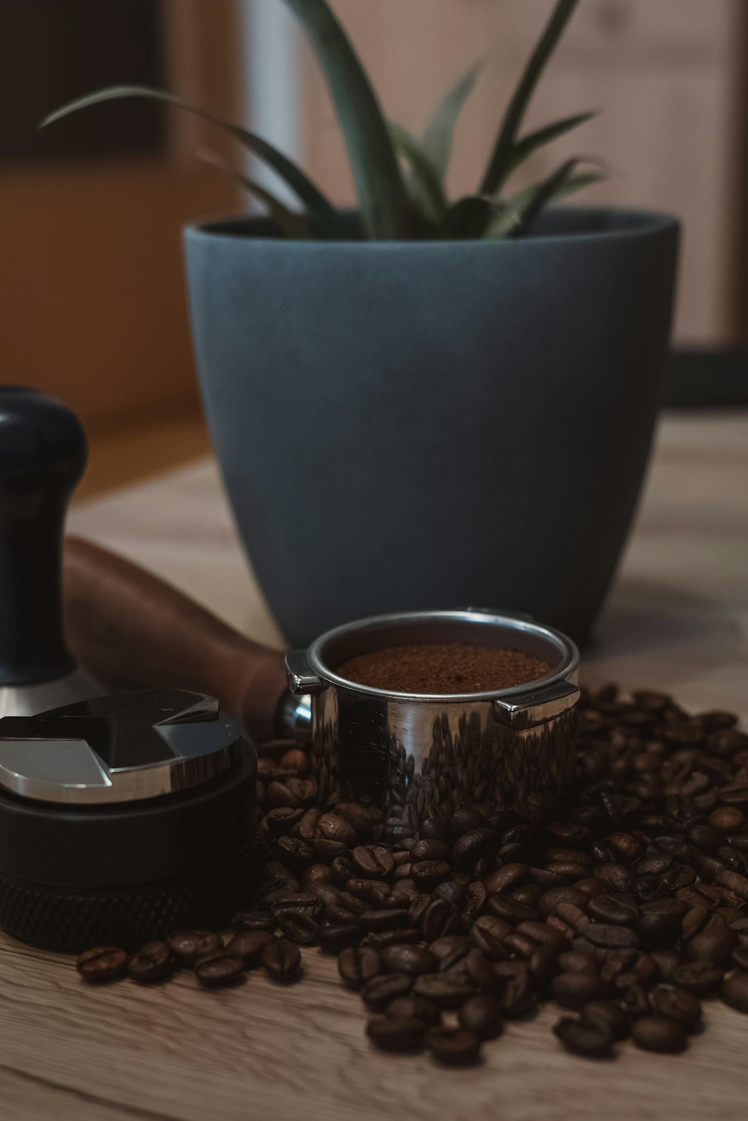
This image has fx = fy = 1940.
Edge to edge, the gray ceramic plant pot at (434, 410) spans fourteen centimetres.
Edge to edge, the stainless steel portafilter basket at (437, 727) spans seven centimetres.
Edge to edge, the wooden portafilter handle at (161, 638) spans three centimetres.
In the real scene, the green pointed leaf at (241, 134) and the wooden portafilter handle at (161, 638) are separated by sixteen centimetres, point to point.
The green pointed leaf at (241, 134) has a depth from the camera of fifty-nine centimetres.
